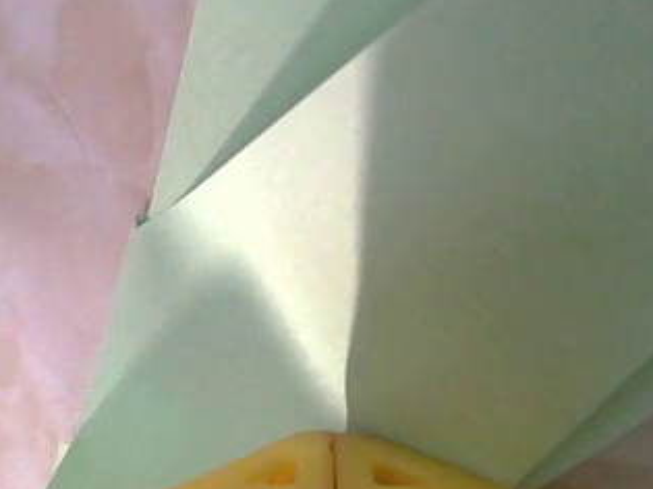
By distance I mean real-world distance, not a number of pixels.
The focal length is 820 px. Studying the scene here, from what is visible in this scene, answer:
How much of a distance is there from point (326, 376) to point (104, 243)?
0.04m

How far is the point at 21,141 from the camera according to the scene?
0.12 m

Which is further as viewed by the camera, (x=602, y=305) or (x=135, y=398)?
(x=135, y=398)

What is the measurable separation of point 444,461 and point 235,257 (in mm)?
33

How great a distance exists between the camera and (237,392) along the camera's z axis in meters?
0.10

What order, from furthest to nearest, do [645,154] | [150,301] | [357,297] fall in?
[150,301] > [357,297] > [645,154]

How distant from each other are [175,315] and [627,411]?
0.06 metres

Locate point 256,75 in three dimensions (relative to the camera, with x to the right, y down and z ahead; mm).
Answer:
(-8, -19, 90)

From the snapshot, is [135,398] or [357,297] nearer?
[357,297]

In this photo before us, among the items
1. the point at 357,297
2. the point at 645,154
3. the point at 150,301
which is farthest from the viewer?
the point at 150,301

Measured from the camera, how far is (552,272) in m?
0.07

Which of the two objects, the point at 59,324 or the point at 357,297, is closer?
the point at 357,297

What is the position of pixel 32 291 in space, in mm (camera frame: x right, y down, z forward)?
(-46, 7, 128)

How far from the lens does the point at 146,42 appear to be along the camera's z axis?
0.328ft

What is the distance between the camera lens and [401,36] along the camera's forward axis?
0.08 m

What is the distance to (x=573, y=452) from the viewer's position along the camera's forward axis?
7.8 cm

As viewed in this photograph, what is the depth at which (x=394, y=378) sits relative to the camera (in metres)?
0.09

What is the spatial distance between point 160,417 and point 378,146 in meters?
0.05

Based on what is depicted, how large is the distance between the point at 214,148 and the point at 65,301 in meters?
0.04

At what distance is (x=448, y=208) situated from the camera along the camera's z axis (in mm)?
79

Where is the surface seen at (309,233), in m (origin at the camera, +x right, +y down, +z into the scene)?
(-0.002, -0.001, 0.090)

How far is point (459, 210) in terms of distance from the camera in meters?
0.08
